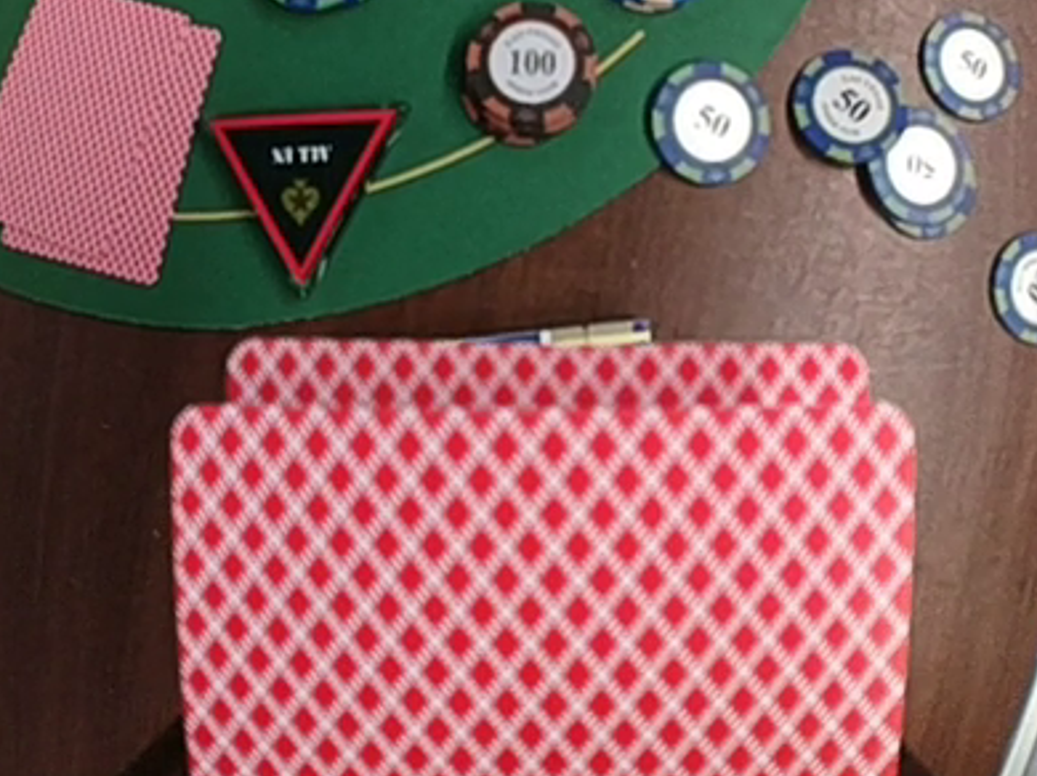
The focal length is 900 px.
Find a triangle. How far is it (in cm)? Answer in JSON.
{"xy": [304, 163], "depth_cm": 27.0}
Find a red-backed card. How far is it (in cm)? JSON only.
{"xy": [506, 649], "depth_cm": 6.8}
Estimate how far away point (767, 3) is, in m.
0.283
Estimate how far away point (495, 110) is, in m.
0.268
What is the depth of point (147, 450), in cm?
28.0
